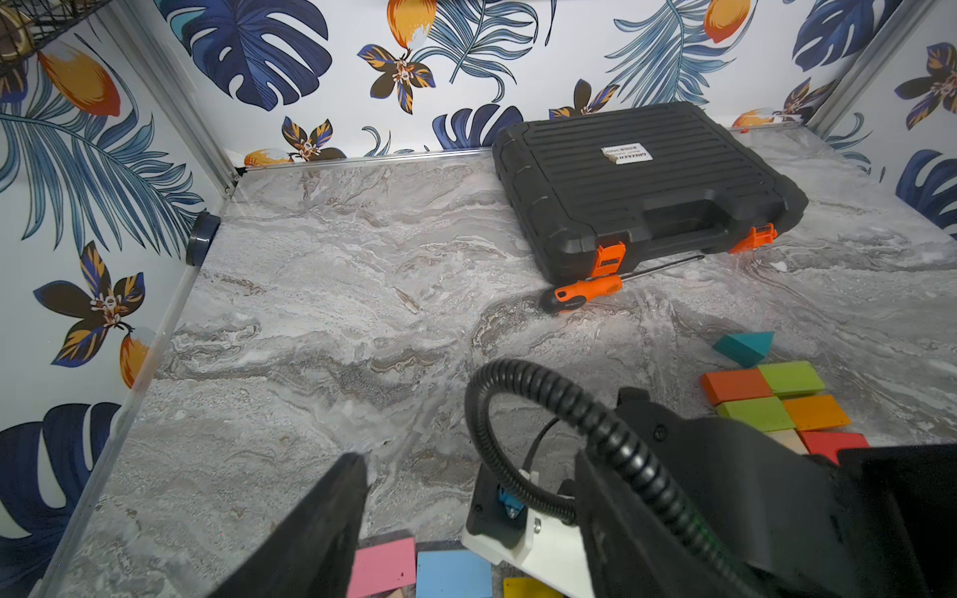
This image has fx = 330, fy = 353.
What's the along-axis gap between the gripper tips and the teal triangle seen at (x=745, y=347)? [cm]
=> 23.5 centimetres.
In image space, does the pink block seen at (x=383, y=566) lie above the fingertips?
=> No.
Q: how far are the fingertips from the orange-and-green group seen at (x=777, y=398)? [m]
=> 0.408 metres.
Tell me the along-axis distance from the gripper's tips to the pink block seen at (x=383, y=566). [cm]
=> 8.4 centimetres.
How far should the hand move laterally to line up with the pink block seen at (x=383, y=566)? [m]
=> Left by 0.072 metres.
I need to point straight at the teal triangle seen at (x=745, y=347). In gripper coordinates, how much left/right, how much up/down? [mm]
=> Right by 302 millimetres, down by 138 millimetres.
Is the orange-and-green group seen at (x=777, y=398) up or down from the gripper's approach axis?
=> Down.
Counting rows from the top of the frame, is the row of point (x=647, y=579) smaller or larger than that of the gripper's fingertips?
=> Larger.
